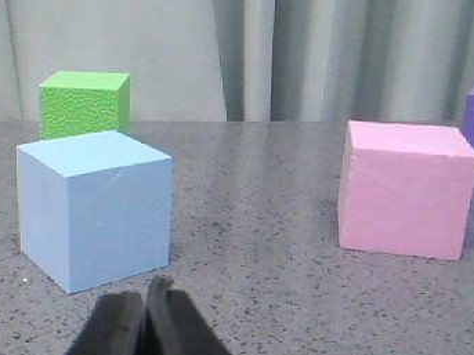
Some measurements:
The blue block is approximately 0.081 meters in width.
From the green cube @ (x=80, y=102) to the blue block @ (x=93, y=189) it is 0.192 meters.
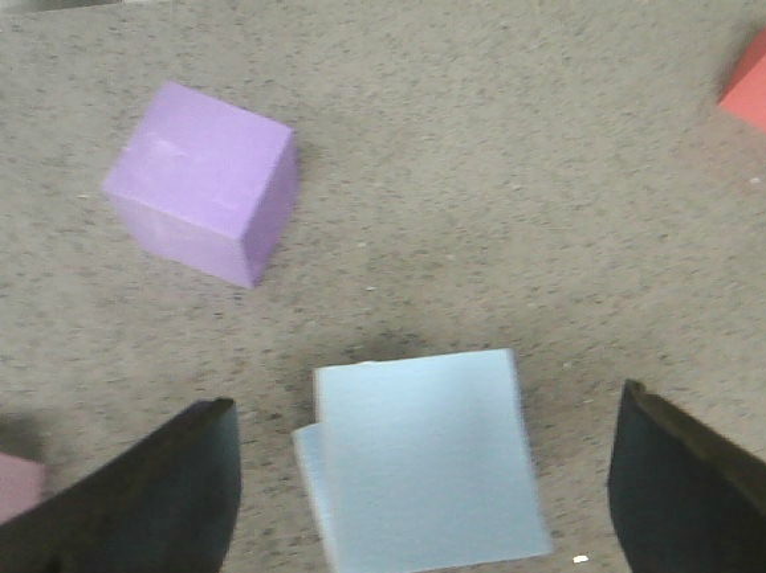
The lighter purple cube @ (x=202, y=185) is approximately 0.082 meters in width.
